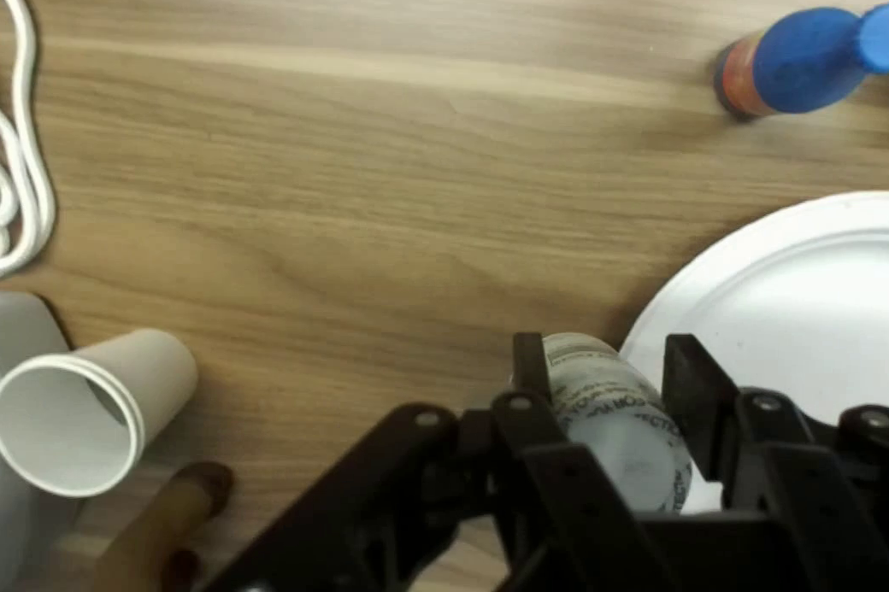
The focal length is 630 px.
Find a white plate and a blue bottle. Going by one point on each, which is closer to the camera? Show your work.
White plate: pixel (856, 302), depth ≈ 28.2 cm
Blue bottle: pixel (796, 65), depth ≈ 19.2 cm
Comparison: 19.2 < 28.2
Answer: blue bottle
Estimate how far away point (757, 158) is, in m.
0.27
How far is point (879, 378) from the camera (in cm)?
29.0
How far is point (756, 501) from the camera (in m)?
0.10
